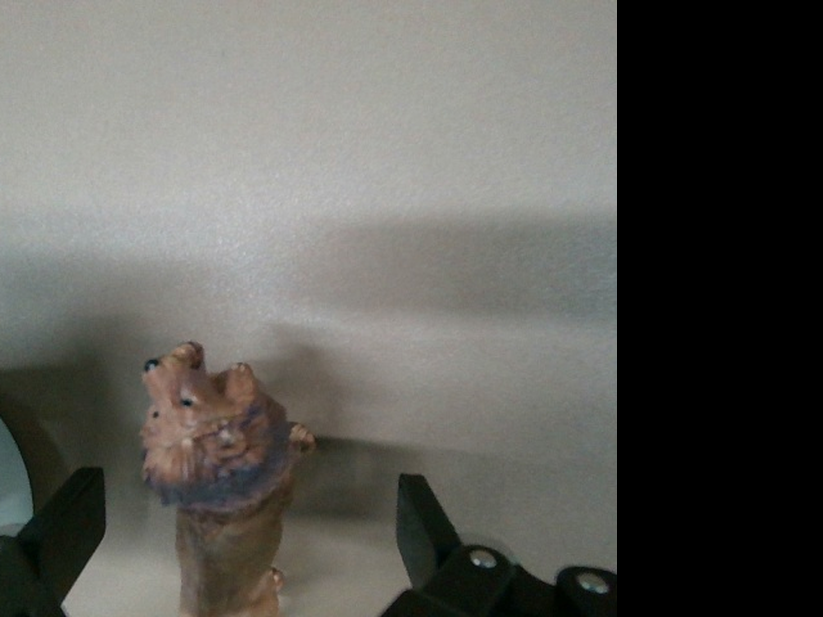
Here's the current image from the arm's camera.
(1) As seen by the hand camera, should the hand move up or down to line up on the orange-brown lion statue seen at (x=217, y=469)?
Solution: Up
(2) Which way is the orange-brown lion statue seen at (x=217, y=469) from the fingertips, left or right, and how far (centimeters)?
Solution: Left: 0.3 cm
